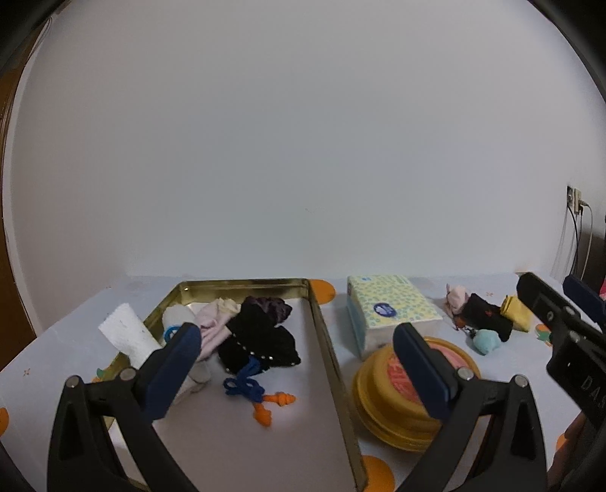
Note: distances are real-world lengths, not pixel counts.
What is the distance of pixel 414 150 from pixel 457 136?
0.123m

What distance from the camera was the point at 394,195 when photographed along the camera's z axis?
0.413 meters

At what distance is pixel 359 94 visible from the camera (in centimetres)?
34.0

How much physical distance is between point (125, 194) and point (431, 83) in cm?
70.8

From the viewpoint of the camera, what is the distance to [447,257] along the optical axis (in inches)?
17.94

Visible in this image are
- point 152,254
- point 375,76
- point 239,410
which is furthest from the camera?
point 152,254

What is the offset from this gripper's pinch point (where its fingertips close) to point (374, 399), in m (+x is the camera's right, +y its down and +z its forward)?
(0.055, 0.067, 0.010)

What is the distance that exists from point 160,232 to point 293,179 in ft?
1.005

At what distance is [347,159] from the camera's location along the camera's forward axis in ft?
1.282

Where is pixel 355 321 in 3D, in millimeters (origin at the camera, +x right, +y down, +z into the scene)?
(71, 77, 279)

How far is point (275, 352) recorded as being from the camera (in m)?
0.214

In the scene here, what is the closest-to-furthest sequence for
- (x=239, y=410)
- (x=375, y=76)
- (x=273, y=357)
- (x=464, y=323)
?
(x=239, y=410)
(x=273, y=357)
(x=464, y=323)
(x=375, y=76)

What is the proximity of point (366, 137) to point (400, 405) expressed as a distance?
1.349 feet

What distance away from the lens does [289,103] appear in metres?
0.352

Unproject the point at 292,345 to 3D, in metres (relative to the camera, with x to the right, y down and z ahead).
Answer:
(-0.006, 0.090, 0.233)

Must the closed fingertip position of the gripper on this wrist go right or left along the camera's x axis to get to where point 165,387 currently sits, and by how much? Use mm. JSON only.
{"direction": "left", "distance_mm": 49}

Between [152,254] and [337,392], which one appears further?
[152,254]

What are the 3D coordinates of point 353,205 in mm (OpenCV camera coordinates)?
(104, -102, 423)

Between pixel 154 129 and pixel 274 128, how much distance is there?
259 millimetres

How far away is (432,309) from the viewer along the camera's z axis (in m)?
0.238

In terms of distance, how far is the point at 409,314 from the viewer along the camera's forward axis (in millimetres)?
235

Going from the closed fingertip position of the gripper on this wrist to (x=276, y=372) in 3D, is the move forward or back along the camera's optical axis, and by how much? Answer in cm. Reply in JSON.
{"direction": "forward", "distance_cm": 8.7}

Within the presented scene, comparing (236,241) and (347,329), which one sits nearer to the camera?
(347,329)

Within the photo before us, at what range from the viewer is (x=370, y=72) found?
319mm

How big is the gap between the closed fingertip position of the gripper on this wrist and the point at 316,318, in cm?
15.7

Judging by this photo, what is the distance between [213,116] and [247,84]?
0.294 feet

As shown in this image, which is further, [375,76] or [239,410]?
[375,76]
